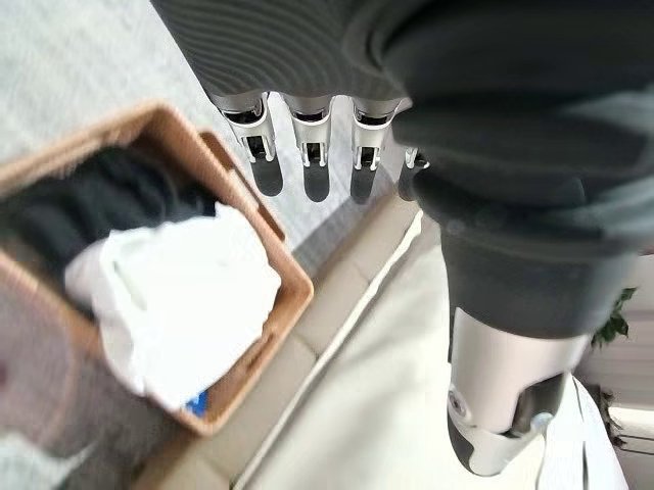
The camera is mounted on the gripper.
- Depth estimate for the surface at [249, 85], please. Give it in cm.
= 8
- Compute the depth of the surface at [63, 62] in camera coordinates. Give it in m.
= 0.58
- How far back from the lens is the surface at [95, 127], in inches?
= 16
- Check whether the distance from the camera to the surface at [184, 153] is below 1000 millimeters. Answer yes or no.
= yes
